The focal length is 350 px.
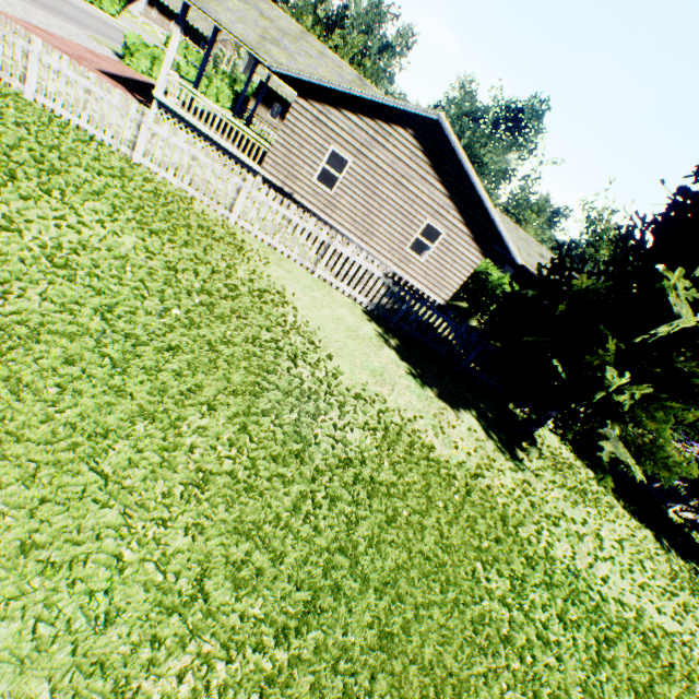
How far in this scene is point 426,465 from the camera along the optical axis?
5.50m

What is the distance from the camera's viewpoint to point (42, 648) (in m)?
1.92

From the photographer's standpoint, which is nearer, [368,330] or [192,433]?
[192,433]

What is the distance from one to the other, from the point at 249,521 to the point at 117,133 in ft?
30.1

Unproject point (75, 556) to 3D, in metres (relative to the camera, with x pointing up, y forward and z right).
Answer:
(-1.34, 2.26, -1.77)

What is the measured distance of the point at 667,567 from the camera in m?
8.41

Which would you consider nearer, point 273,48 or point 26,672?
point 26,672

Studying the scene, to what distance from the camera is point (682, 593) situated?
7.73 meters

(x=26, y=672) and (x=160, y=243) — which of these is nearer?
(x=26, y=672)

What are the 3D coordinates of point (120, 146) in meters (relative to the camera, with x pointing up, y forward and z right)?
(4.66, 8.04, -5.26)

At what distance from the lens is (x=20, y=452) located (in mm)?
2533

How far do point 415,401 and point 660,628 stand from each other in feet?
18.2

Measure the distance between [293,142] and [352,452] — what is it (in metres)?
14.2

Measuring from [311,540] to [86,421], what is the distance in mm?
2246

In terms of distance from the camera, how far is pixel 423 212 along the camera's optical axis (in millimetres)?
15141

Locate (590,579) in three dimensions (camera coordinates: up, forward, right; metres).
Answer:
(-3.85, 5.85, 4.03)

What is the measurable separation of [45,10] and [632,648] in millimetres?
37488

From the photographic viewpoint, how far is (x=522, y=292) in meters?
7.51

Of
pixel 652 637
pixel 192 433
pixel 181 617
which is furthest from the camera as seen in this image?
pixel 652 637

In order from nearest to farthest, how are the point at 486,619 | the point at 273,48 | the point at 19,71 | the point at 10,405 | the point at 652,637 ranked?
1. the point at 10,405
2. the point at 486,619
3. the point at 652,637
4. the point at 19,71
5. the point at 273,48

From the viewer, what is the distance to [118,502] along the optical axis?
2.69 metres

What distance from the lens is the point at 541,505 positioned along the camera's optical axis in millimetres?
6895

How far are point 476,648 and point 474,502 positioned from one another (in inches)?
85.4
